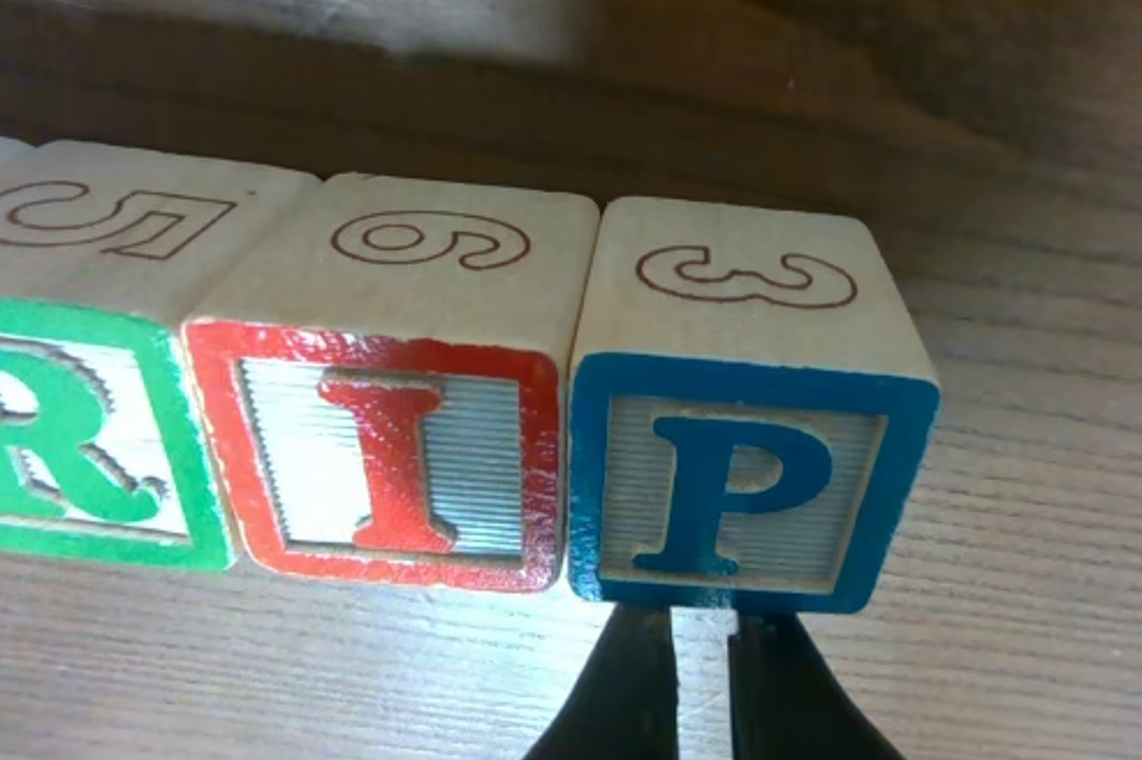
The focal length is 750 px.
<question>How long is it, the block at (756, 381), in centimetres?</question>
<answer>Approx. 4.0 cm</answer>
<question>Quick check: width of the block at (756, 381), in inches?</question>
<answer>Approx. 1.1 in</answer>
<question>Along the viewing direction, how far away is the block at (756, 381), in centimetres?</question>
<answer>Approx. 5.7 cm</answer>
